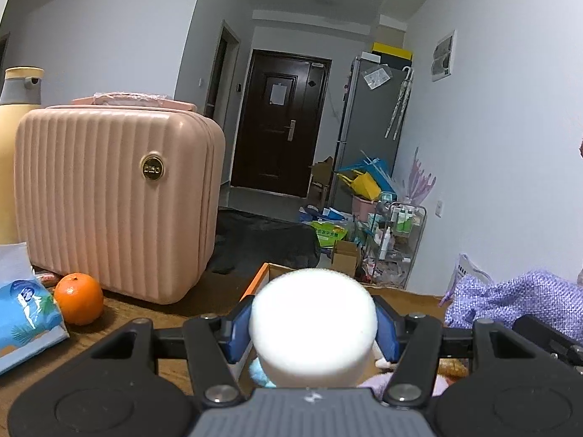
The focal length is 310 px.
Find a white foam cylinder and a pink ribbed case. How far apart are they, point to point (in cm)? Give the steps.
White foam cylinder: pixel (313, 323), depth ≈ 11.6 cm
Pink ribbed case: pixel (115, 201), depth ≈ 29.8 cm
Offset across the image ≈ 23.0 cm
Depth offset = 29.8 - 11.6 = 18.2 cm
Total distance = sqrt(offset across the image^2 + depth offset^2) = sqrt(23.0^2 + 18.2^2) = 29.3 cm
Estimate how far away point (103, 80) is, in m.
2.109
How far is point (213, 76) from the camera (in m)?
3.214
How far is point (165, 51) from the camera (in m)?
2.092
